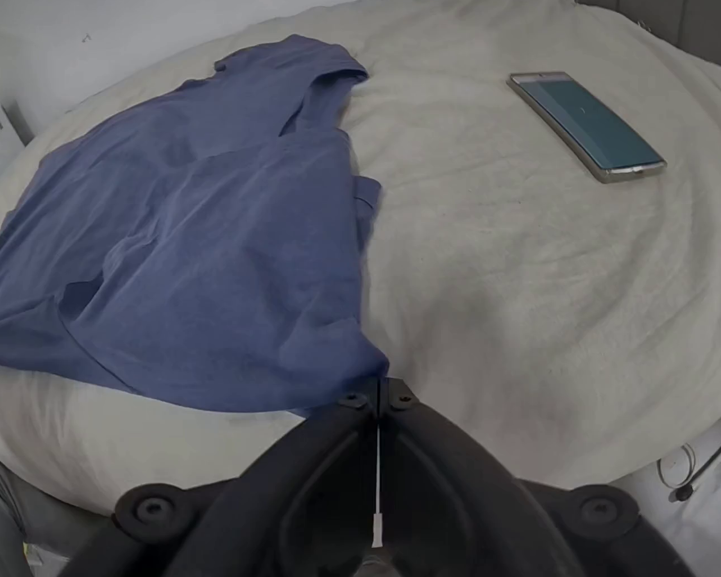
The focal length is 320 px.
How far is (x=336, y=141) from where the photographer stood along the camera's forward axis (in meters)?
0.198

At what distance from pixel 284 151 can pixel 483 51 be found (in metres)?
0.278

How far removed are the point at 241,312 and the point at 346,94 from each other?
220mm

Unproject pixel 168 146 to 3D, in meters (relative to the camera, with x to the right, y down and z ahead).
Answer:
(-0.206, -0.141, 0.275)

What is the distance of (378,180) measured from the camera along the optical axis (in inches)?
7.77

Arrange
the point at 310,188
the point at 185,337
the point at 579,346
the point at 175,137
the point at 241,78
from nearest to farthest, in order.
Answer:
the point at 579,346
the point at 185,337
the point at 310,188
the point at 175,137
the point at 241,78

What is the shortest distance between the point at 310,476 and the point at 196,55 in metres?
0.930

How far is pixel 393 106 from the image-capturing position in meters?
0.245

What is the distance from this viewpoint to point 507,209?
168 mm

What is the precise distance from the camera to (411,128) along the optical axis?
22.4 centimetres

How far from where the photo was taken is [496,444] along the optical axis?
111 millimetres

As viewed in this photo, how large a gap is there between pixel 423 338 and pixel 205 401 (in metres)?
0.105

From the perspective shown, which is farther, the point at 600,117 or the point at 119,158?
the point at 119,158

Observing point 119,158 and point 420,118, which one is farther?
point 119,158

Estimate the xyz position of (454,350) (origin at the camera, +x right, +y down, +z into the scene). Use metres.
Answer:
(0.040, 0.027, 0.133)

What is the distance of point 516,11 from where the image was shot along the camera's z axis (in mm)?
354

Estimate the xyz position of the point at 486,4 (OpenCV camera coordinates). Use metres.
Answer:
(0.237, -0.523, 0.401)

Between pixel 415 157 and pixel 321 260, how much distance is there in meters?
0.108

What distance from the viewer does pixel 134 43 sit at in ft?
2.473

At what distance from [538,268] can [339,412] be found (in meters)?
0.119

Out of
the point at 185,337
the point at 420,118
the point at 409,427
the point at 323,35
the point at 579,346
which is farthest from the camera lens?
the point at 323,35

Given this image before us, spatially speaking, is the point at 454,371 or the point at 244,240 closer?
the point at 454,371

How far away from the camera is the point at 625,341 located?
11.5 centimetres
